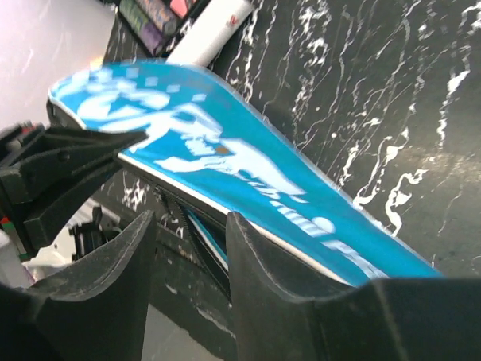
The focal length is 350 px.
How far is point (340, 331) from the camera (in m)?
0.043
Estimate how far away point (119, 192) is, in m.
0.772
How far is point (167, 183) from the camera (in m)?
0.237
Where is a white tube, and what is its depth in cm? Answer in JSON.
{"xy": [227, 10], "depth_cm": 56.1}
